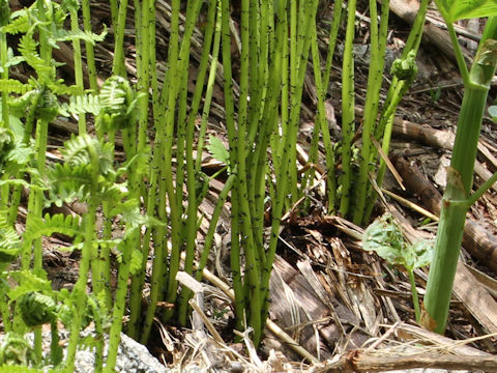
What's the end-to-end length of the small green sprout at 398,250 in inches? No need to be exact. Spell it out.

Four inches.

